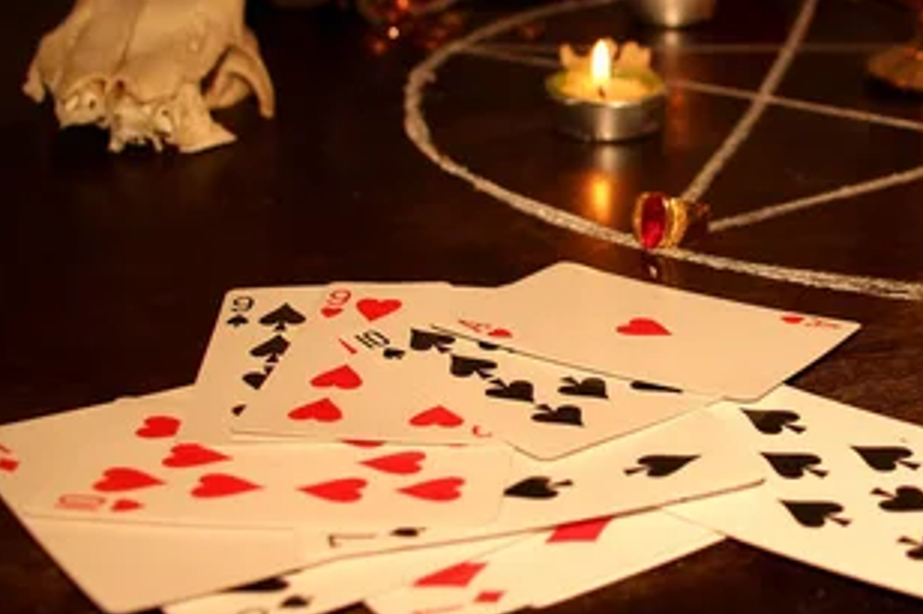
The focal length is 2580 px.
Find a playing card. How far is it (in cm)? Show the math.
Position in the image: (277, 483)
Opposite edges: (31, 495), (504, 483)
Size in the image = √((504 - 31)² + (495 - 483)²) = 473 px
True size ≈ 10.1 cm
Depth = focal length · true size / size in the image = 2580 · 10.1 / 473 = 55.1 cm
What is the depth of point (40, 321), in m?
0.625
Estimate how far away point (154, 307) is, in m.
0.634
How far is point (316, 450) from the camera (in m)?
0.568
